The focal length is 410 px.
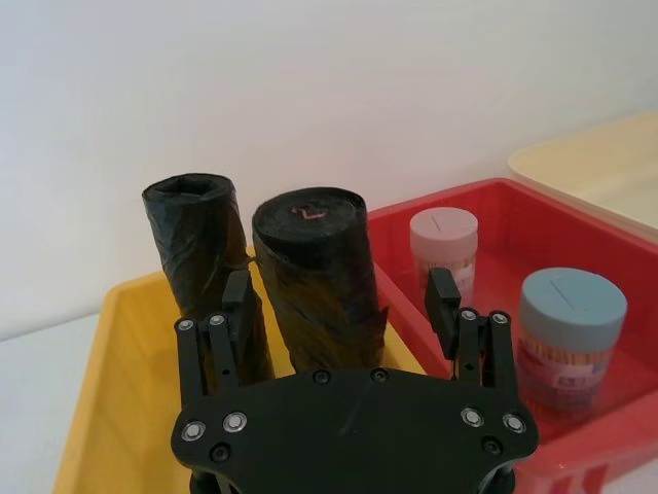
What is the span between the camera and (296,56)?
1.210ft

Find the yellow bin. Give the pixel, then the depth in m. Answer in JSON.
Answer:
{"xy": [98, 402], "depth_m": 0.255}

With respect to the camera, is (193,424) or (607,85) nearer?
(193,424)

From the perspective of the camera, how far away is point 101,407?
25.7cm

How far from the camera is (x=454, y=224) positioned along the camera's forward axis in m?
0.325

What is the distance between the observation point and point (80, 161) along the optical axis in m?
0.339

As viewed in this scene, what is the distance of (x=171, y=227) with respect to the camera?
0.788ft

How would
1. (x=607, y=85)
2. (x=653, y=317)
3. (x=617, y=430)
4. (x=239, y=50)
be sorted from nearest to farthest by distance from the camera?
(x=617, y=430) < (x=653, y=317) < (x=239, y=50) < (x=607, y=85)

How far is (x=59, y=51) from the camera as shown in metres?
0.298

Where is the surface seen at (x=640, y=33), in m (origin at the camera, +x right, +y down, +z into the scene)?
(0.398, -0.275, 0.513)

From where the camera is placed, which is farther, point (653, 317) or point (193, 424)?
point (653, 317)

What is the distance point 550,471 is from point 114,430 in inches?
9.83

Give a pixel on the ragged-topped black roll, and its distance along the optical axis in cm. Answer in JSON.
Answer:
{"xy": [196, 248], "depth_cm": 24.3}

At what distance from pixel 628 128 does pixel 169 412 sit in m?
0.636

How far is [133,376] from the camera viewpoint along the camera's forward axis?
1.056 feet

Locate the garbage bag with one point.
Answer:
(314,279)

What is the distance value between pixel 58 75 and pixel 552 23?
0.519 metres

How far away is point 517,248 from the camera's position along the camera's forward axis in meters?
0.421

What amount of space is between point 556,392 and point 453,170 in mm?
313

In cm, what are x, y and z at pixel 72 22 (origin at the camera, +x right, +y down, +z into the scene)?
(-18.8, -16.7, 29.5)
